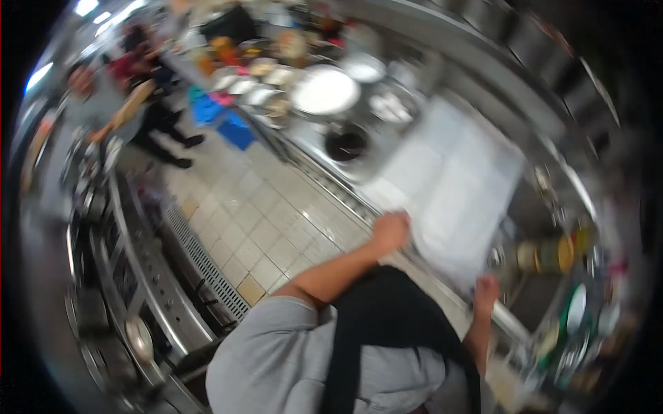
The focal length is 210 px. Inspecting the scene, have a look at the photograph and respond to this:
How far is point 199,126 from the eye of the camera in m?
1.21

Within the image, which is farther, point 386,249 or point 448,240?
point 448,240

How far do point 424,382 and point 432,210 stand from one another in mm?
515

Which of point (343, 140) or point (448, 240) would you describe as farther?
point (343, 140)

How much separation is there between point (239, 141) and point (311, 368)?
1.70 m

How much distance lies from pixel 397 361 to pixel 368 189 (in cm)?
52.2

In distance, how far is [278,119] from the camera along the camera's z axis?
0.78m

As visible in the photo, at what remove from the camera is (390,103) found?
626mm

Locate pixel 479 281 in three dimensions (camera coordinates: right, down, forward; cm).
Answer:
(42.6, 21.2, 47.6)

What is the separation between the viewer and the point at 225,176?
5.189ft

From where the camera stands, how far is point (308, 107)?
21.29 inches

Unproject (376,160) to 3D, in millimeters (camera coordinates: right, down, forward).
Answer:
(143, -150, 654)

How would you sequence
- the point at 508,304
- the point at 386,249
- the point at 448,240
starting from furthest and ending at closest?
the point at 508,304 > the point at 448,240 > the point at 386,249

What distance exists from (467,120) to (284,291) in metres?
0.77

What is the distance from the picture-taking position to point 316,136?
665 mm

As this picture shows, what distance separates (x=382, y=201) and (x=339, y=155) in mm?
324

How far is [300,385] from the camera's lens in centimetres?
13.5

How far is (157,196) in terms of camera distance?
71.93 inches

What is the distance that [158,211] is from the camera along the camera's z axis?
5.888 ft

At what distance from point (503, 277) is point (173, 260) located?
2189 millimetres

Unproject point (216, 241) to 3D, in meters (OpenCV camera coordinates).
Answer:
(-0.943, 0.277, 1.555)

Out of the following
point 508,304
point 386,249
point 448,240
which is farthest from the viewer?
point 508,304
